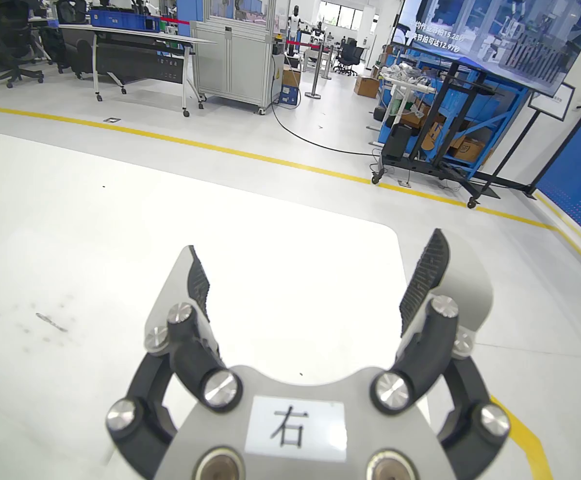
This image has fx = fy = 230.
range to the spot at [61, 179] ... 17.0 in.
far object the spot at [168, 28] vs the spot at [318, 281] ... The spot at [168, 28].
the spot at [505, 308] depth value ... 46.6 in.
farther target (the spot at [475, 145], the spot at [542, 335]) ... The spot at [475, 145].
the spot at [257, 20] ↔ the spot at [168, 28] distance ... 38.0 in.
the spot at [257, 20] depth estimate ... 93.0 in.
